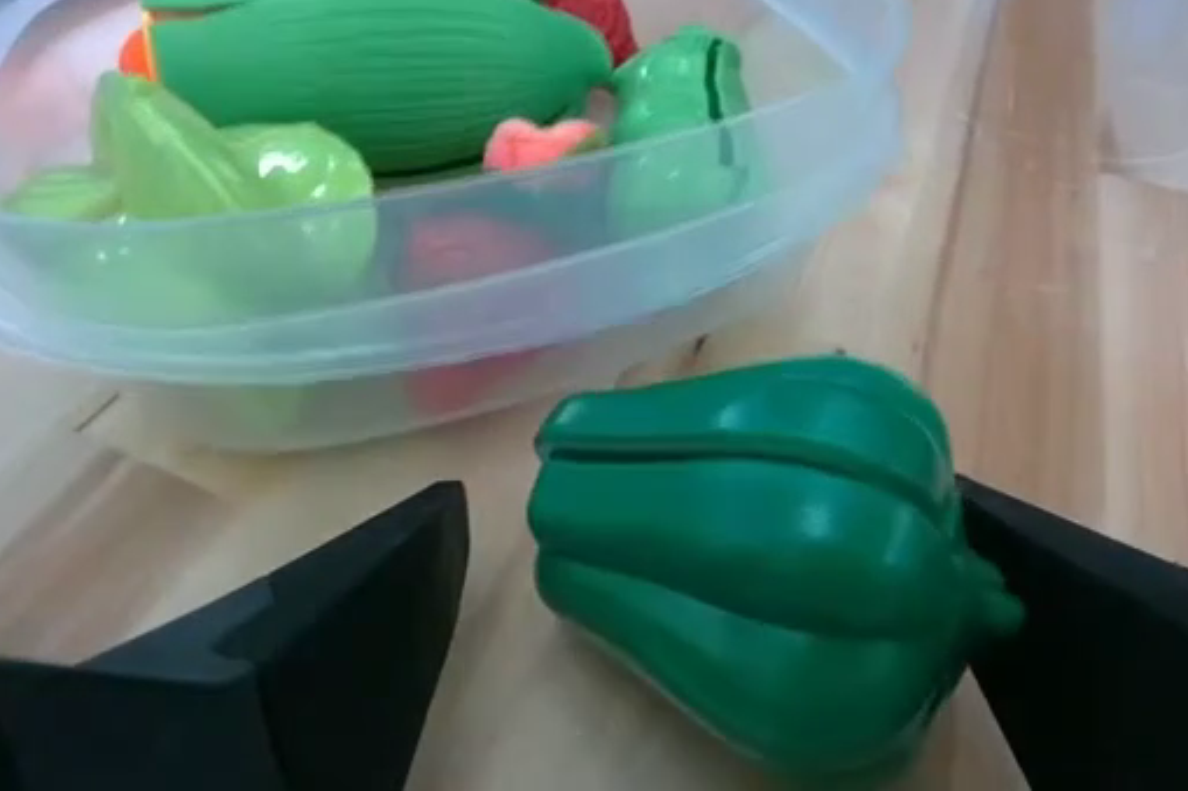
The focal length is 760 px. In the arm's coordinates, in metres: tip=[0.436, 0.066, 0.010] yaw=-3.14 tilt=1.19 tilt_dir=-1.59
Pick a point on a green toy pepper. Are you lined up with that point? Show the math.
Green toy pepper: pixel (743, 561)
Going straight down, the gripper lands at: (691, 511)
Gap right in the picture ≈ 0.002 m
Gap up in the picture ≈ -0.022 m
Picture right, in the arm's axes = (cos(yaw), sin(yaw)) = (cos(-3.14), sin(-3.14)) = (-1.000, -0.002)
Picture up, in the arm's axes = (-sin(yaw), cos(yaw)) = (0.002, -1.000)
Move = gap right · picture right + gap up · picture up = 0.002 · (-1.000, -0.002) + (-0.022) · (0.002, -1.000) = (-0.002, 0.022) m
Goal = tip + move = (0.436, 0.066) + (-0.002, 0.022) = (0.434, 0.088) m
Length of the move = √((-0.002)² + 0.022²) = 0.022 m
Lined up (within 0.02 m)? 0.022 ≥ 0.02, so no
